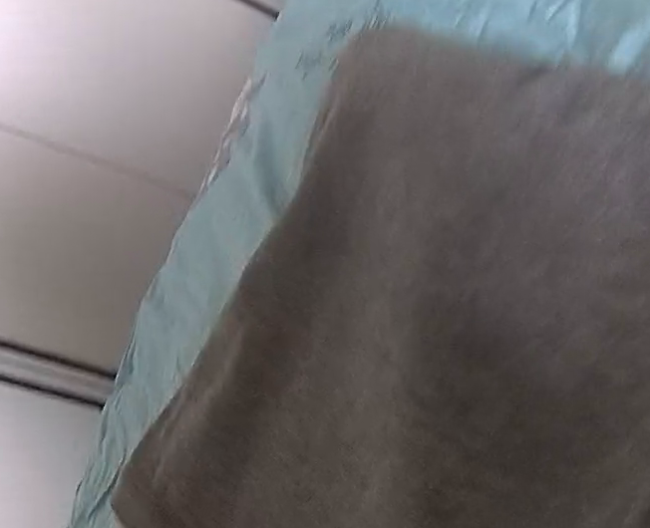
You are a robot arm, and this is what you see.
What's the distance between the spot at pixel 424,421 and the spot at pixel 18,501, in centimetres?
Around 139.7 centimetres, point to point.
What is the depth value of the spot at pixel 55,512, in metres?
The camera is 1.415 metres from the spot at pixel 55,512.
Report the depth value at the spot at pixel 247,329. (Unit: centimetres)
The depth is 31.3 centimetres.
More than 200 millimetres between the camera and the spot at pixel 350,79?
yes
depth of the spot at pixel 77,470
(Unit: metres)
The spot at pixel 77,470 sits about 1.411 metres away.
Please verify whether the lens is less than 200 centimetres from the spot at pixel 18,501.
yes
